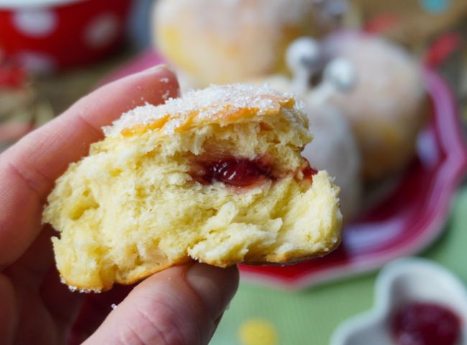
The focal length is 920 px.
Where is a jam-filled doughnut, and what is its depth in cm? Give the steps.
Location: (194, 190)
Edges: (47, 222), (323, 171)
Size in pixels = √((323 - 47)² + (222 - 171)²) = 281 px
True size ≈ 6.9 cm
Depth = focal length × true size / size in pixels = 920 × 6.9 / 281 = 22.6 cm
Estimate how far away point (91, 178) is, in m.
0.234
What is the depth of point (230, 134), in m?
0.226
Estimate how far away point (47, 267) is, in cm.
28.1
